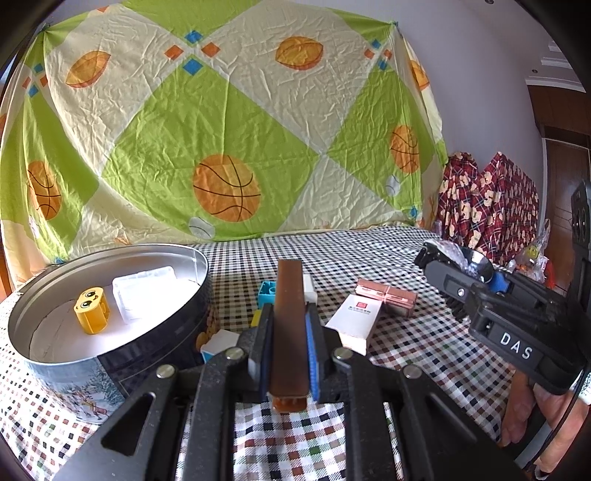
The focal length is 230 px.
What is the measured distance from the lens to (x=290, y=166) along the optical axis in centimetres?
51.7

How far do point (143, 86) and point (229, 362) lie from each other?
578 mm

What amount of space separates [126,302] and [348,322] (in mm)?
245

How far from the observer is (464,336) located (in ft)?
0.626

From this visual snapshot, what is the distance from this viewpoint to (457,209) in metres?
0.677

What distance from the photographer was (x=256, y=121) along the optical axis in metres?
0.454

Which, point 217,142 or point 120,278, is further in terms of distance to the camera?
point 217,142

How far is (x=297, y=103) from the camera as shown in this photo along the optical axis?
46.8cm

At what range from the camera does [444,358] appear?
167 mm

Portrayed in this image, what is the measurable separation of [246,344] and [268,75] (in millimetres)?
572

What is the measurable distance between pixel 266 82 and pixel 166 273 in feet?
1.570

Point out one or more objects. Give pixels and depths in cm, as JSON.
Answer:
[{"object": "translucent brown plastic comb", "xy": [290, 326], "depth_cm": 10.6}]

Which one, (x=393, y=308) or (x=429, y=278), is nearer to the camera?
(x=429, y=278)

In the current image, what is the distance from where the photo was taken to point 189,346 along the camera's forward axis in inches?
6.12

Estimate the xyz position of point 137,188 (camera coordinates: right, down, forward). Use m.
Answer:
(-0.342, -0.146, 0.415)

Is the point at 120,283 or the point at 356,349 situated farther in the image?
the point at 120,283

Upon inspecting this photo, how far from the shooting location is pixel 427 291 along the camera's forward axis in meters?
0.300

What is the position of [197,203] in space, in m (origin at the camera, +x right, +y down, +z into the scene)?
(-0.206, -0.111, 0.474)
